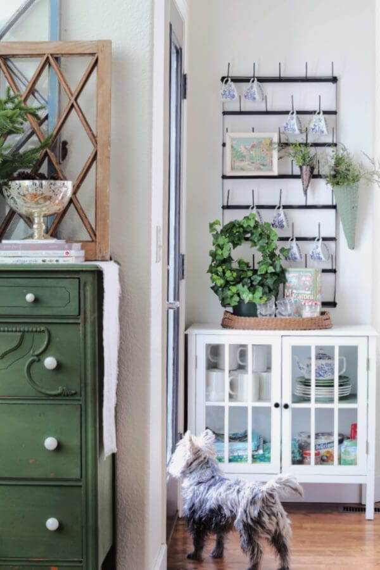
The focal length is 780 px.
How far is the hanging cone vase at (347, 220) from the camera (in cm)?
372.3
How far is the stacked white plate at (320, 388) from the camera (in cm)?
353.5
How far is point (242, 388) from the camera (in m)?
3.543
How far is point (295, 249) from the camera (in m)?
3.762
